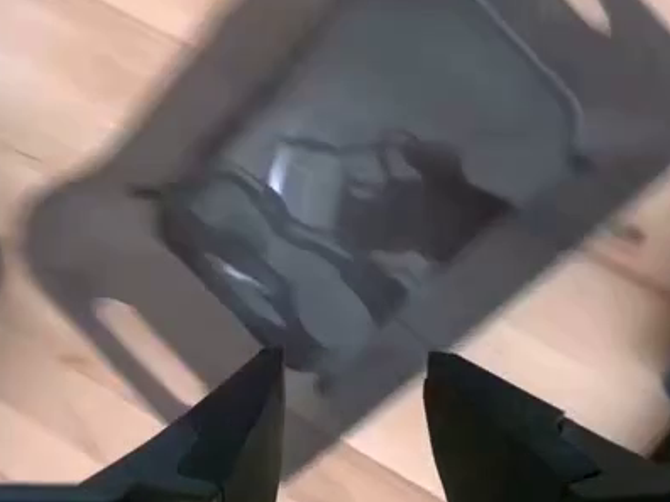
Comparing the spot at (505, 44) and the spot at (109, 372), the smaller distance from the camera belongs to the spot at (505, 44).
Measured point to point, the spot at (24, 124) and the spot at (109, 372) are 14.2 cm apart.
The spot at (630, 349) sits 23.6 cm from the camera.
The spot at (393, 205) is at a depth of 25.1 cm.
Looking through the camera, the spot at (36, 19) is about 27.9 cm away.
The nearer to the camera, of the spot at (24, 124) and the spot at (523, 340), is the spot at (523, 340).
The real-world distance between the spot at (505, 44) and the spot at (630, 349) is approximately 13.8 cm.
